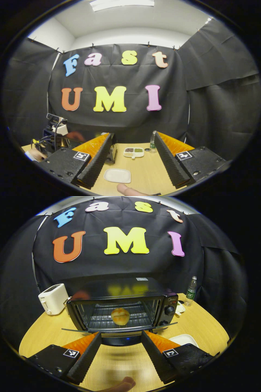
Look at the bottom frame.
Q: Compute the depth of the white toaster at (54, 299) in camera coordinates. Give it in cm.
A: 36.7 cm
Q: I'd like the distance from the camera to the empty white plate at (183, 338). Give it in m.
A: 0.239 m
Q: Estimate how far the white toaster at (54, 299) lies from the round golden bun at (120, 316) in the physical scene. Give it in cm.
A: 37.9 cm
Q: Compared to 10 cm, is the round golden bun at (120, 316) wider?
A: no
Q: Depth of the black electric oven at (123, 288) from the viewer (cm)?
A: 26.5 cm
